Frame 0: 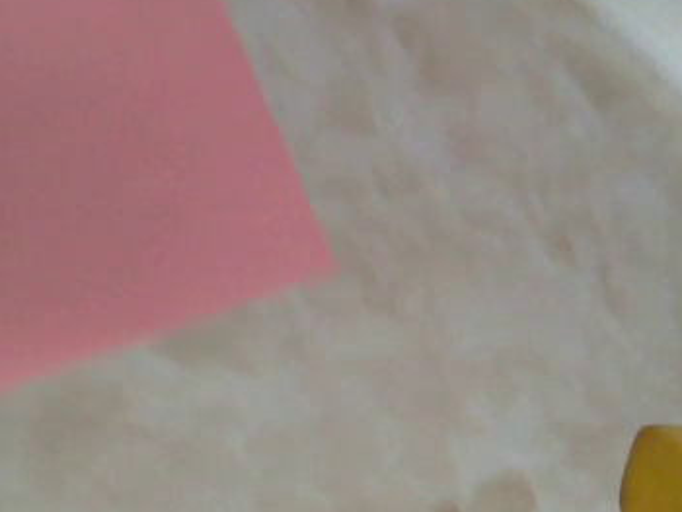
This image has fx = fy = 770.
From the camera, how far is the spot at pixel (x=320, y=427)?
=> around 25 centimetres
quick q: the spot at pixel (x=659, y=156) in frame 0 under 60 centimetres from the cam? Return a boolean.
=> true
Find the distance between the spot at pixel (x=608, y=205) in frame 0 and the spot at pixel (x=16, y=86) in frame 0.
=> around 24 centimetres
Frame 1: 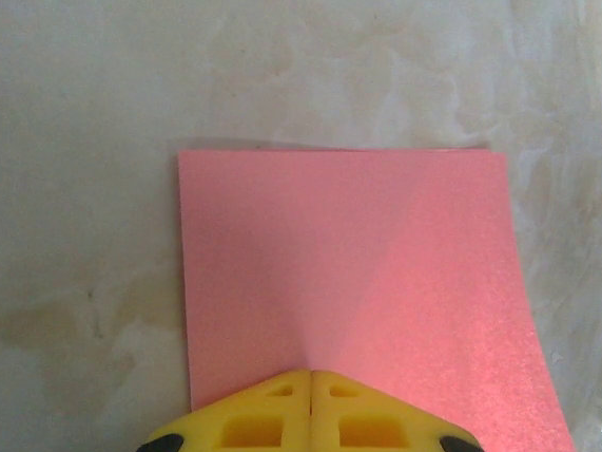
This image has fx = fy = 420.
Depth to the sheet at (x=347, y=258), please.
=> around 9 centimetres
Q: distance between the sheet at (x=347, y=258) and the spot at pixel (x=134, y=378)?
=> around 5 centimetres
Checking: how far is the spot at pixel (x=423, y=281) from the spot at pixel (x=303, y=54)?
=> around 6 centimetres
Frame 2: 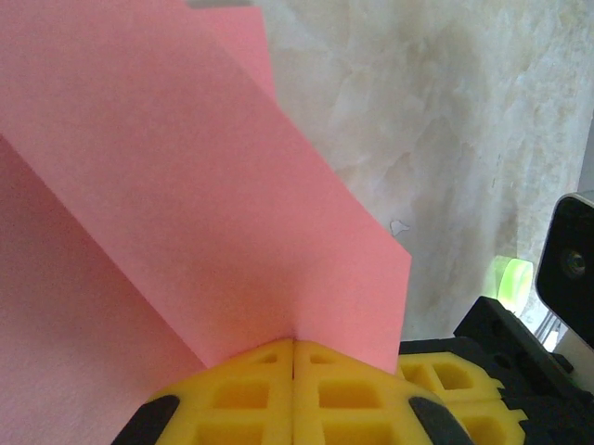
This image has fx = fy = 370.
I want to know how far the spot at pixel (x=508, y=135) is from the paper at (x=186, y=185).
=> around 23 centimetres
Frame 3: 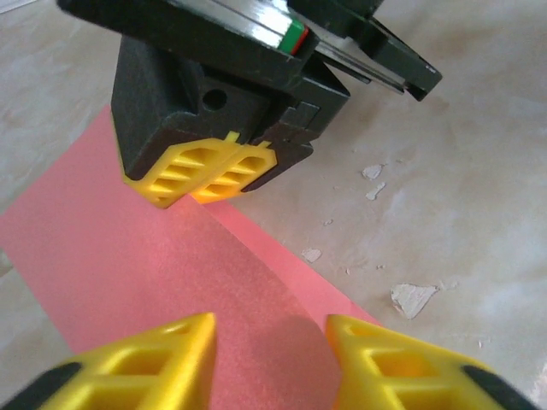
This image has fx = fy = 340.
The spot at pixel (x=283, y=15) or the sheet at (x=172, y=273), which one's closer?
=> the spot at pixel (x=283, y=15)
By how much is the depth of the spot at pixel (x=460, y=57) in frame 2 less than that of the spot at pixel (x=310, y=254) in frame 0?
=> 10 centimetres
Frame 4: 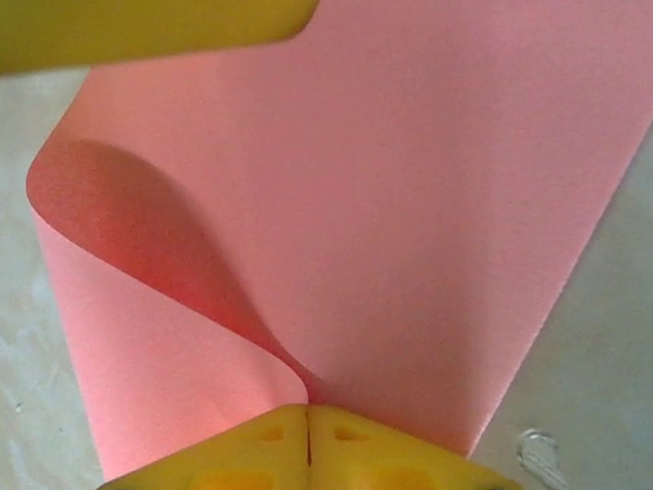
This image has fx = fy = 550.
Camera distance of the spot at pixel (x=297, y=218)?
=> around 9 centimetres
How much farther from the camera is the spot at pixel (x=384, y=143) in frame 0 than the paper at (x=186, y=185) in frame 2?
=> 22 centimetres
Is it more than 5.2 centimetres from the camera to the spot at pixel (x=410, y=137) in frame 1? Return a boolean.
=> true
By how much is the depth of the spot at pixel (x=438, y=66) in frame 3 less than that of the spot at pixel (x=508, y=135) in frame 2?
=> 6 centimetres
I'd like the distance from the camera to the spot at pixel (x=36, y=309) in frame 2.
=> around 7 centimetres
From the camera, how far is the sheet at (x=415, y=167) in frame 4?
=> around 8 centimetres
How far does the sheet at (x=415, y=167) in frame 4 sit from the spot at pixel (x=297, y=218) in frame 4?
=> around 2 centimetres
